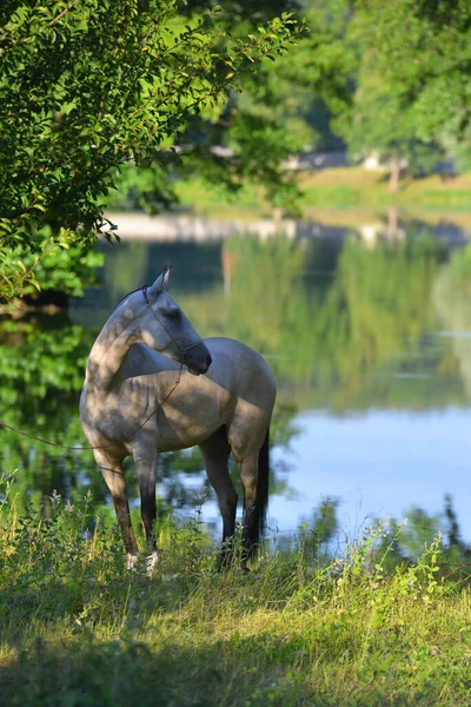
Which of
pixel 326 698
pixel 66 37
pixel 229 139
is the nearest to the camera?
pixel 326 698

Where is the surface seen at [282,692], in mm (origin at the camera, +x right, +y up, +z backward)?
(243, -1767, -13789)

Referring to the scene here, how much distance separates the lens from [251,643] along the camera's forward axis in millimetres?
15555

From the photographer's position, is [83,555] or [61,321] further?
[61,321]

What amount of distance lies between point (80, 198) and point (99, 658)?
20.3 feet

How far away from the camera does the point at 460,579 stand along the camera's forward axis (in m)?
20.7

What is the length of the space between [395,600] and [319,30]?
43.4m

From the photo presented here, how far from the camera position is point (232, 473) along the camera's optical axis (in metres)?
32.4

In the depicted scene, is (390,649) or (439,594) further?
(439,594)

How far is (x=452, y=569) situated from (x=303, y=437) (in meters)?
16.1

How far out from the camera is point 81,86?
18.3m

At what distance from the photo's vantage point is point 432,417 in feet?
132

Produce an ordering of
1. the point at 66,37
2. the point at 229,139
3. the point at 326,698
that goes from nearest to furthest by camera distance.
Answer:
1. the point at 326,698
2. the point at 66,37
3. the point at 229,139

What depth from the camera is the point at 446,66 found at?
50.9 metres

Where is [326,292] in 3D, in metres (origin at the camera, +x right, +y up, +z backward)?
(2.65, 1.76, -76.75)

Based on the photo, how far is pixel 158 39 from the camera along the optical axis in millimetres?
18594

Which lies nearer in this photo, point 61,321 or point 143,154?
point 143,154

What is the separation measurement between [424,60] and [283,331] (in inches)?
405

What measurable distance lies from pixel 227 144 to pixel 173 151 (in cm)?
4203

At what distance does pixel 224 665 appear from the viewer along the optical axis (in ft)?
48.1

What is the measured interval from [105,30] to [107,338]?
2.14 metres

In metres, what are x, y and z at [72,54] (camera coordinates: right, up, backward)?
(-1.13, 2.07, -18.28)

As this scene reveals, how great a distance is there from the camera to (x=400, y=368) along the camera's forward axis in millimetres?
49219
